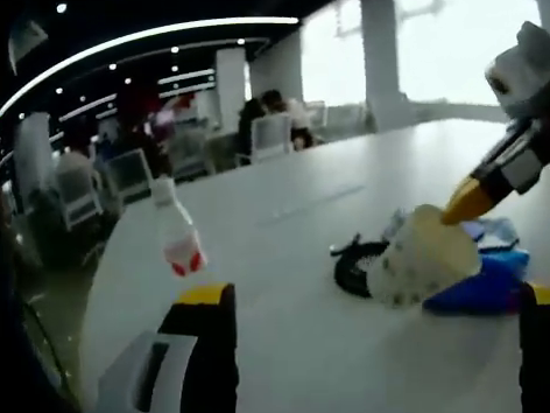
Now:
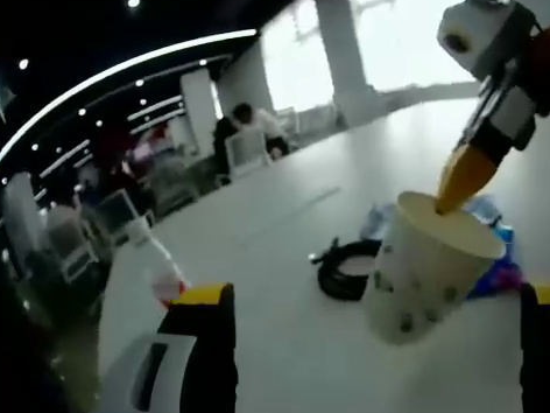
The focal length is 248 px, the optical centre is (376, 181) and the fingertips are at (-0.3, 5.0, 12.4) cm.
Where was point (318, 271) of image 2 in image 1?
[336, 263]
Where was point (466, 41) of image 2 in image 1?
[509, 86]
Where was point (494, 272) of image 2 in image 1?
[502, 291]
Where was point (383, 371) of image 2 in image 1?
[387, 368]
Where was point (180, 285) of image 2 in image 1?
[195, 255]
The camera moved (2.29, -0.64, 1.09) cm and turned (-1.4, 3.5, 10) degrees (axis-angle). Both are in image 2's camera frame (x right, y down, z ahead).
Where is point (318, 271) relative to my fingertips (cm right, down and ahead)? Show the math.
Match in image 1: (336, 263)
Lens distortion: too large to triangulate
Depth by eye ≈ 31.7 cm
Right of the camera ≈ -7.9 cm
Down from the camera ≈ 12.3 cm
From the fingertips = (right, down, depth) - fingertips = (-7.9, 12.3, 31.7) - (-0.3, 5.0, 12.4) = (-7.6, 7.3, 19.3) cm
Between the fingers? no
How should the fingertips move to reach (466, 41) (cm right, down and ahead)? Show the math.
Match in image 1: (509, 86)
Lens distortion: too large to triangulate
Depth by eye ≈ 16.2 cm
Right of the camera ≈ 7.1 cm
Down from the camera ≈ -10.9 cm
From the fingertips = (right, down, depth) - fingertips = (7.1, -10.9, 16.2) - (-0.3, 5.0, 12.4) = (7.4, -15.9, 3.8) cm
Between the fingers? no
